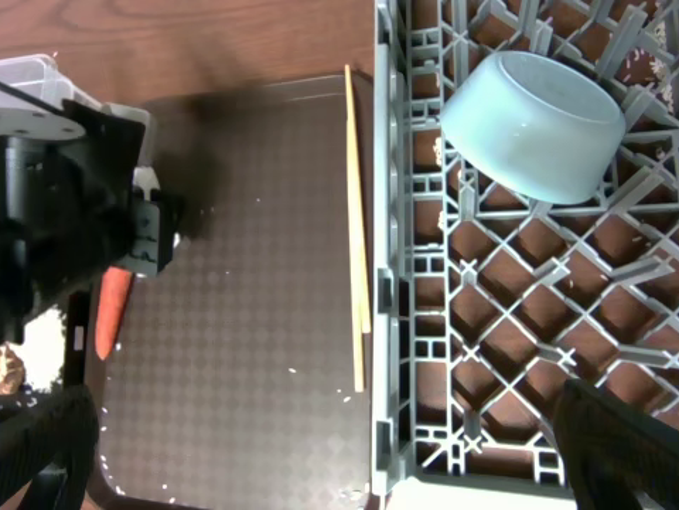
If I flick the orange carrot sideways toward whichever left-or-right border of the image is closest, does it go left or right?
[A] right
[B] left
[B]
Suppose the picture is shown in a mirror. Does the orange carrot then appear on the right?
[A] yes
[B] no
[A]
